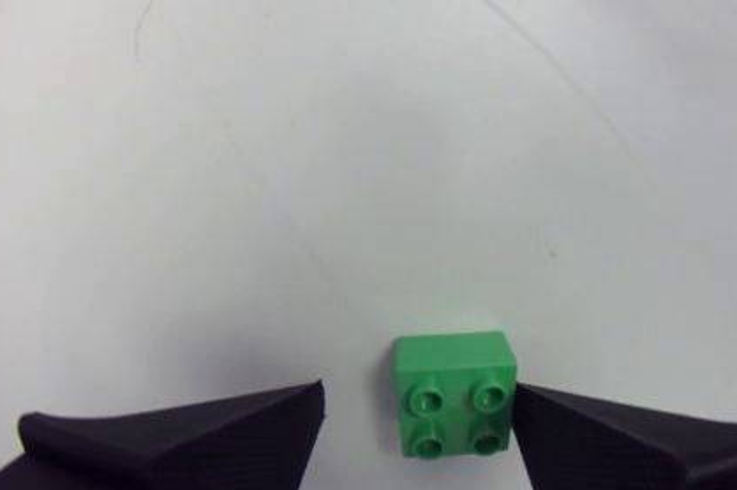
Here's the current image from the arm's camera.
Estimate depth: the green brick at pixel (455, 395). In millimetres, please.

98 millimetres, roughly.

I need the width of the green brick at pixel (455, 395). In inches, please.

1.2 inches, roughly.

